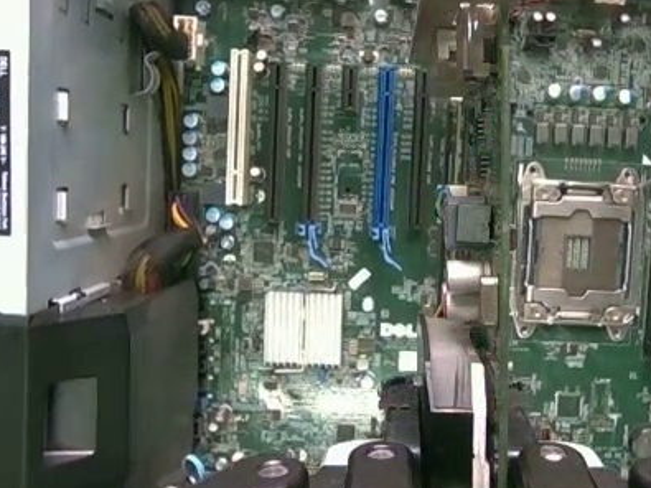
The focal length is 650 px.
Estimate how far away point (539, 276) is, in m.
0.378
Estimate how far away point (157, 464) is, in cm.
30.4
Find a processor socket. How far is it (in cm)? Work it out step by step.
Pixel: (576, 264)
Opposite edges: (574, 324), (579, 182)
Size in pixels = √((579 − 574)² + (324 − 182)²) = 142 px
Actual size ≈ 8.3 cm
Distance from the camera = focal length × actual size ÷ size in pixels = 650 × 8.3 ÷ 142 = 38.0 cm
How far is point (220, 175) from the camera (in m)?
0.369
